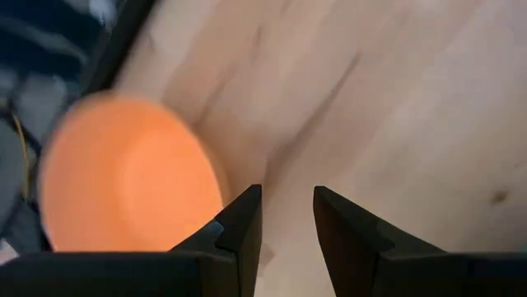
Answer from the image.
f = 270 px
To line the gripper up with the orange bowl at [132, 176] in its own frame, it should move 14.1 cm to the left and 5.7 cm down.
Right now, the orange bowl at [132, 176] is 20.7 cm from the gripper tips.
